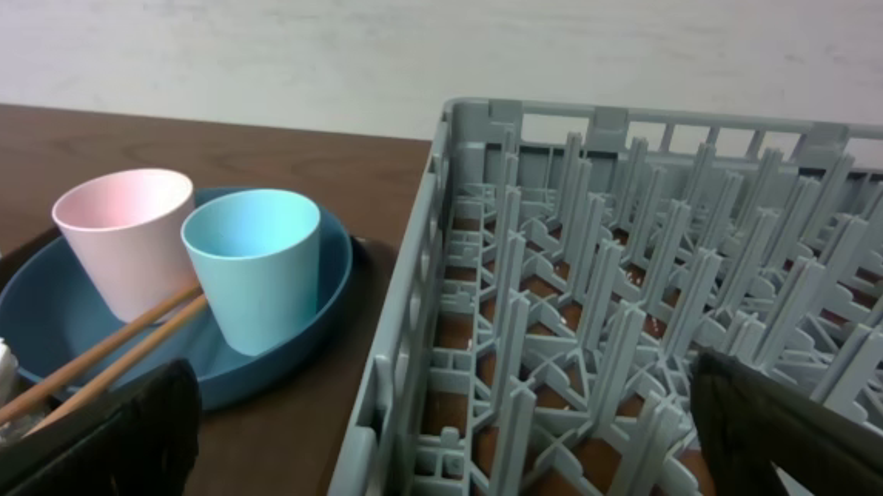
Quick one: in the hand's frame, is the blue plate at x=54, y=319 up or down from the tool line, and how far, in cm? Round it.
Down by 11 centimeters
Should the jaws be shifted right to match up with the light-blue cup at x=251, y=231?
No
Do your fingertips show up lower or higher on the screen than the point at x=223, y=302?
Lower
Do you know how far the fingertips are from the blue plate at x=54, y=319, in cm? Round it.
32 centimeters
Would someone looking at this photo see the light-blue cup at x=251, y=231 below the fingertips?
No
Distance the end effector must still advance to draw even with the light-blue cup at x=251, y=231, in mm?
209 millimeters
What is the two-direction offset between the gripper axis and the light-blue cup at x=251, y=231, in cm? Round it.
Left by 12 centimeters, down by 7 centimeters
